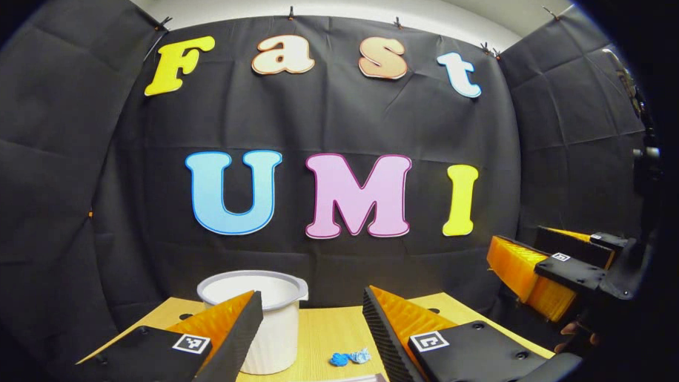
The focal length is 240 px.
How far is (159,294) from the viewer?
0.608 meters

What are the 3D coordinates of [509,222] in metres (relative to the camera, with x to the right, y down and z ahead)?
(0.715, 0.142, 0.794)

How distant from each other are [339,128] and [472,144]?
19.84 inches

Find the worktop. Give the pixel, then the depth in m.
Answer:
(316, 336), 0.546 m

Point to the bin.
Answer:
[268, 321]

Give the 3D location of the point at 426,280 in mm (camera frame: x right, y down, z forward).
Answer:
(316, 354, 745)

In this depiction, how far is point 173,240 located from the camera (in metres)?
0.630

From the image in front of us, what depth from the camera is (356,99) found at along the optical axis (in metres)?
0.726

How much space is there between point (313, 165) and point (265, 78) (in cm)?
37.7

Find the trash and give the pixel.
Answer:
[345, 358]

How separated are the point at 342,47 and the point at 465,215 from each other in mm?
820

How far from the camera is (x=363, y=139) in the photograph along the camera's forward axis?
2.372 ft

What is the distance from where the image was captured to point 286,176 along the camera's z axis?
69.2 cm

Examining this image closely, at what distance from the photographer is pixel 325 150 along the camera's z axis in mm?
708

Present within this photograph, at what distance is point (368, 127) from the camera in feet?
2.385

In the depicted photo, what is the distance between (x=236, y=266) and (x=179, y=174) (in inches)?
15.27

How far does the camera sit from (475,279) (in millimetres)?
775
